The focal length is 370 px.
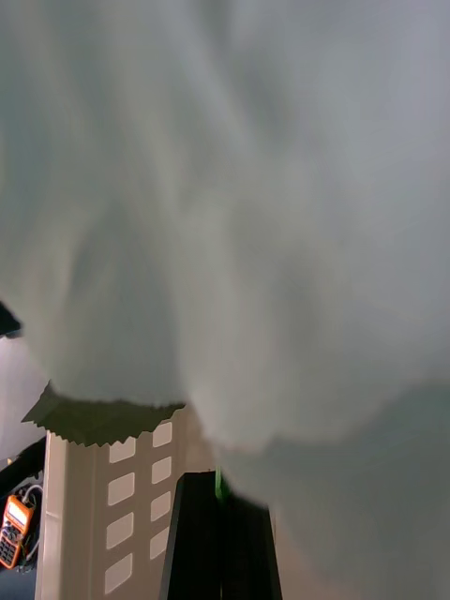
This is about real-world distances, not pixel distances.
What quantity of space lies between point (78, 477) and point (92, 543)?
0.137 ft

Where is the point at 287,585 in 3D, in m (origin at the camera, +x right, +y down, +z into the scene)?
(0.044, 0.193, 0.246)

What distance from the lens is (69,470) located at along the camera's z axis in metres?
0.203

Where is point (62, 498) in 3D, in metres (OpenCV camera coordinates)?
(-0.088, 0.108, 0.199)

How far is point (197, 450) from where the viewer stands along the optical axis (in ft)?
0.924

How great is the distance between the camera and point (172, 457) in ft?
0.910

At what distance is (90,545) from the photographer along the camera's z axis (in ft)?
0.690

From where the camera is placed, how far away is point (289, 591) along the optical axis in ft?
0.802

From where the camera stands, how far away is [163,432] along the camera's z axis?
272 millimetres

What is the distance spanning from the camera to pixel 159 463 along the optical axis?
0.265 m

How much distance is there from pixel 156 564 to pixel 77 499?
95mm

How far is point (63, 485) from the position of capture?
20.0cm

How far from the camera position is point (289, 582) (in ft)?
0.808

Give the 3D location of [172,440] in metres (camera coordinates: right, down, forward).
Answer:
(-0.038, 0.106, 0.279)
